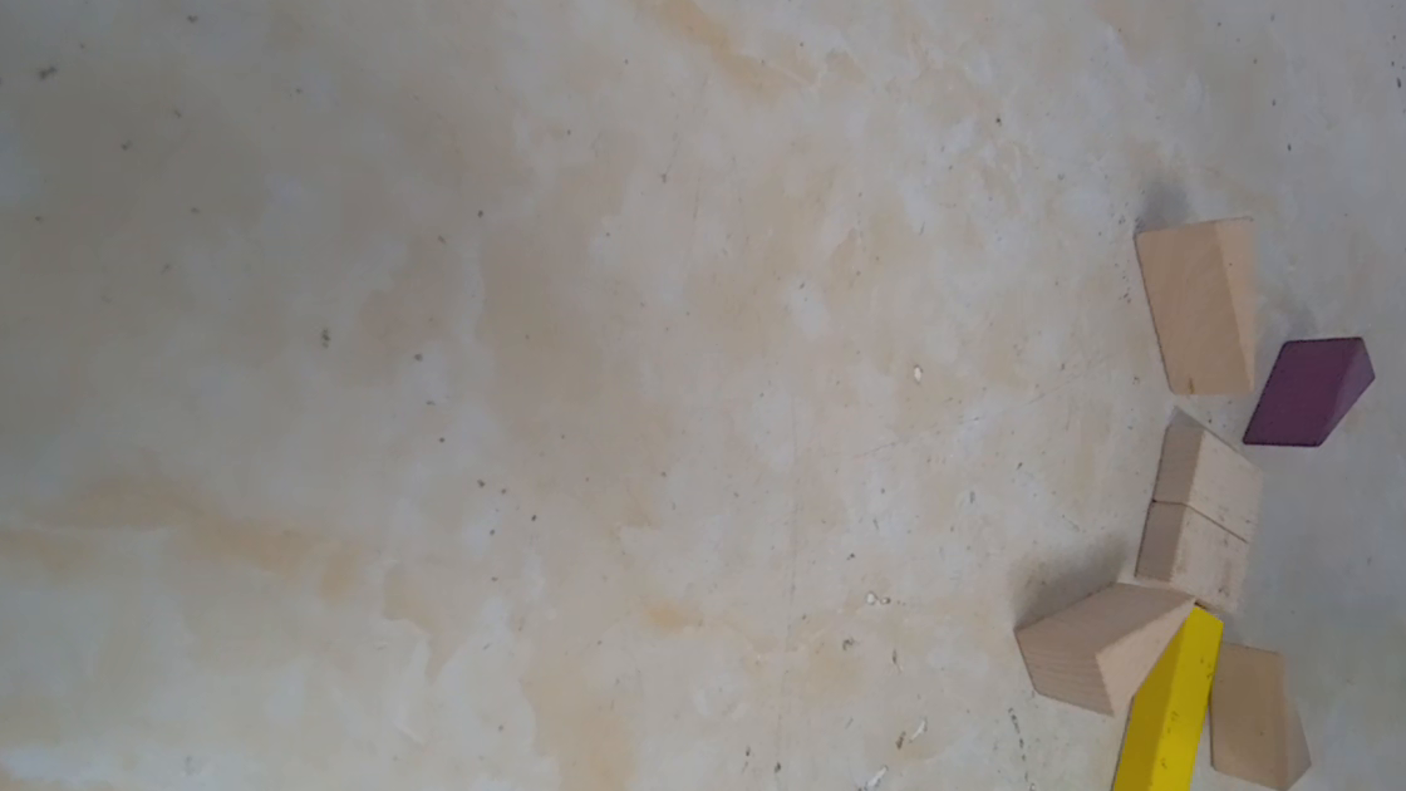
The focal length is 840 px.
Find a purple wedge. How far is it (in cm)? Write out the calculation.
Pixel: (1308, 394)
Opposite edges: (1288, 446), (1339, 338)
Size in the image = √((1339 − 1288)² + (446 − 338)²) = 119 px
Real size ≈ 5.3 cm
Distance from the camera = focal length × real size / size in the image = 840 × 5.3 / 119 = 37.4 cm
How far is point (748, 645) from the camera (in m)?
0.222
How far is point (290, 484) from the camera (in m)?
0.158
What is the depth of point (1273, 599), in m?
0.400
